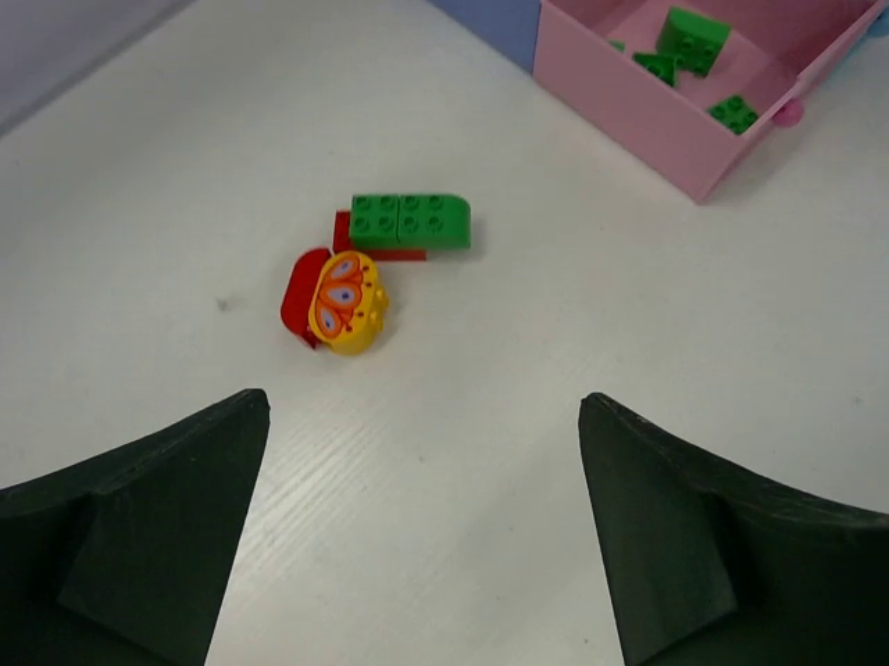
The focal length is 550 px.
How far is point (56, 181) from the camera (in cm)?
42.4
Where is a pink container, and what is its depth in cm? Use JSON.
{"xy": [785, 45], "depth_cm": 40.5}
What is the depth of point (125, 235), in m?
0.405
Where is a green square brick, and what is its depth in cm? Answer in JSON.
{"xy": [375, 211], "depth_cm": 35.5}
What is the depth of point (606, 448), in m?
0.124
